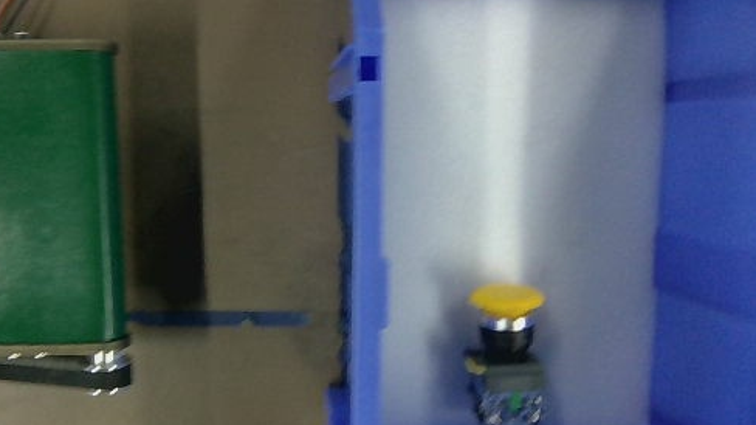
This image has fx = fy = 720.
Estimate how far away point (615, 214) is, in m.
0.411
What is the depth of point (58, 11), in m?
0.427
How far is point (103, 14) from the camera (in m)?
0.427
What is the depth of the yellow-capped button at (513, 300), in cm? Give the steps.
Physical size ~ 3.9 cm
Edges: (470, 300), (544, 300)
Apparent size = 544 - 470 = 74 px
Depth = focal length * physical size / apparent size = 720 * 3.9 / 74 = 37.9 cm
